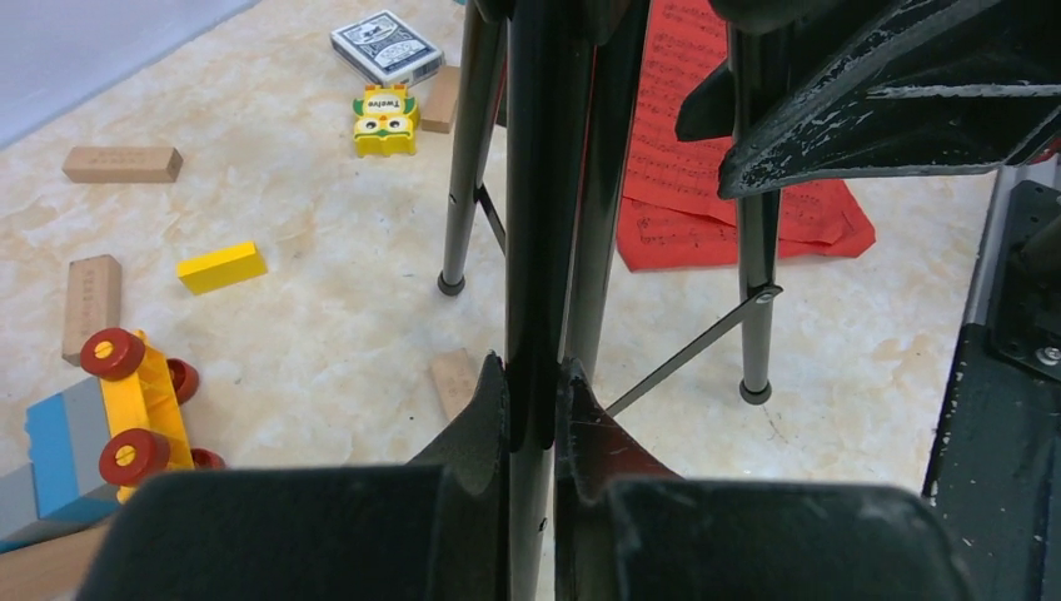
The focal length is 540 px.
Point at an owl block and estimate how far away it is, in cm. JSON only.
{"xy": [388, 109], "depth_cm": 45.2}
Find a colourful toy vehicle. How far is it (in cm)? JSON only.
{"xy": [149, 382], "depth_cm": 29.7}
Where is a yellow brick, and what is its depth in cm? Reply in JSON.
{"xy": [230, 266], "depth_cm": 36.4}
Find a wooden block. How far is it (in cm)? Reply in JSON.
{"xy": [98, 163], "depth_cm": 40.8}
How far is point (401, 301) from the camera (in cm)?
37.9
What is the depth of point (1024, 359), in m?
0.37
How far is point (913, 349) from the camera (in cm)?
38.4
